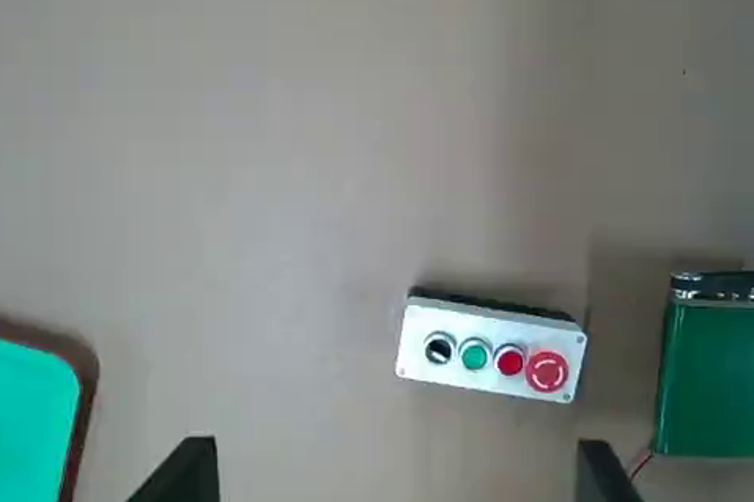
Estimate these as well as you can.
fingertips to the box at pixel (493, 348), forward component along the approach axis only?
I'd say 0.399 m.
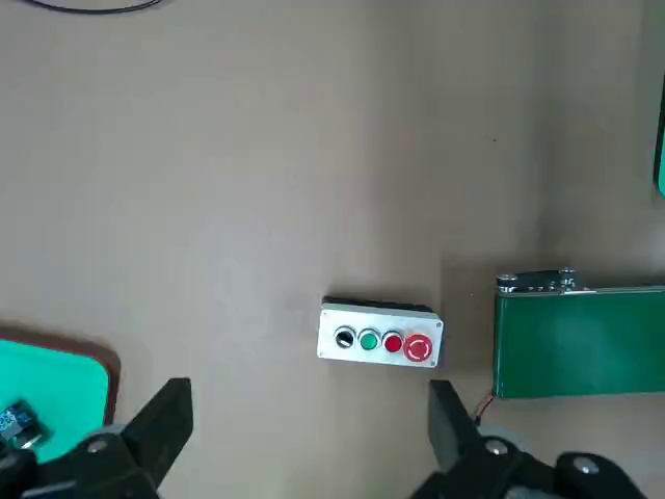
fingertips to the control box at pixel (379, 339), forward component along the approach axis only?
I'd say 0.384 m.
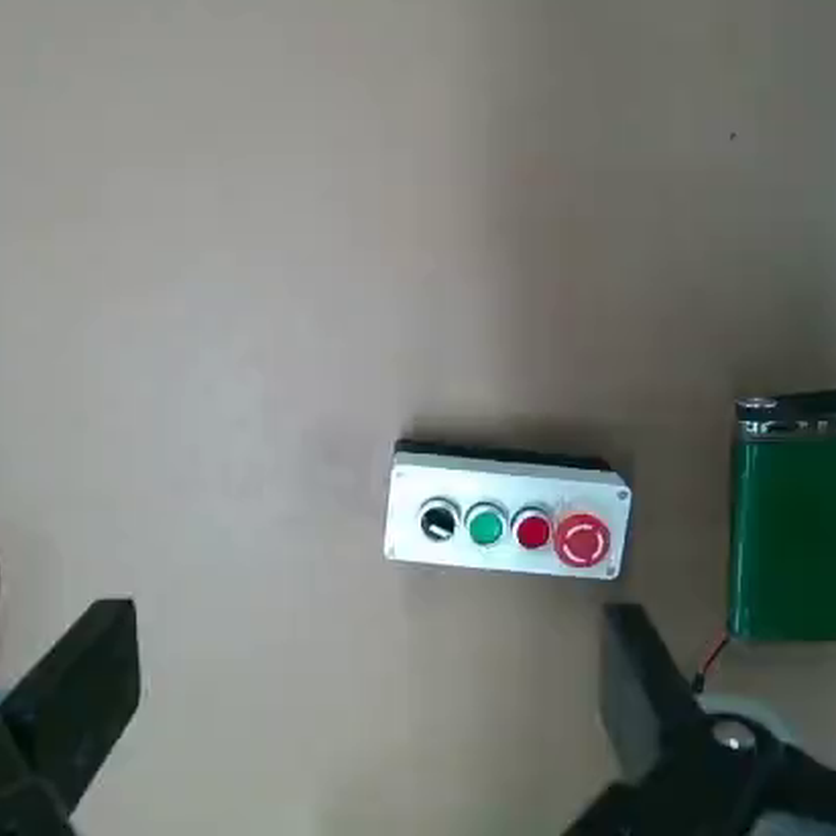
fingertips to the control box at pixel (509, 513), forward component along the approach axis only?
I'd say 0.389 m.
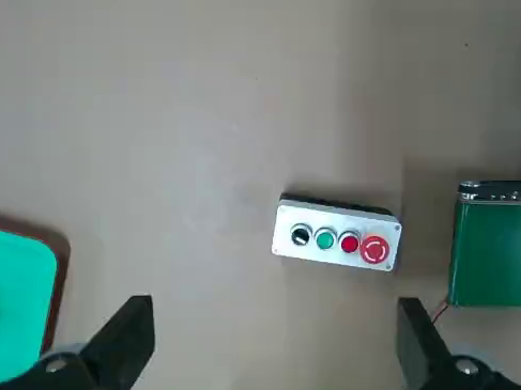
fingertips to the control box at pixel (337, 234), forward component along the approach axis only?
I'd say 0.398 m.
